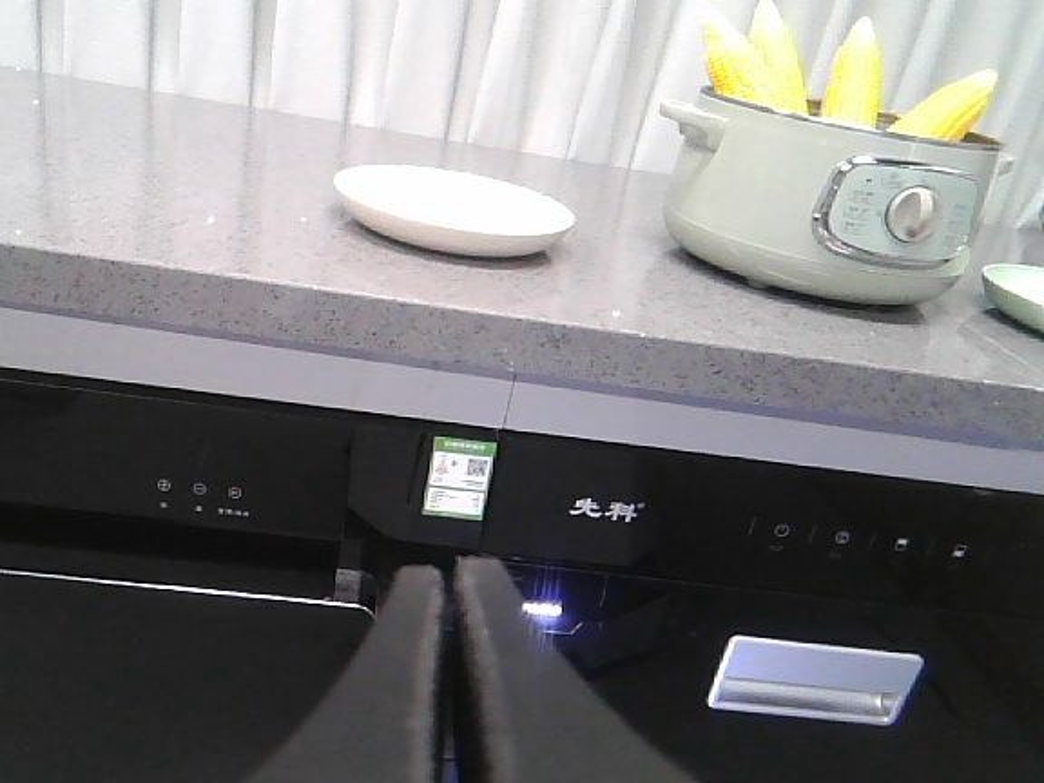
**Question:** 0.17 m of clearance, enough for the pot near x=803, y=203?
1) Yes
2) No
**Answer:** 1

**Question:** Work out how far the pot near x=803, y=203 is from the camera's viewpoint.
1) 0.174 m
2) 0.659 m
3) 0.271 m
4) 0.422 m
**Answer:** 2

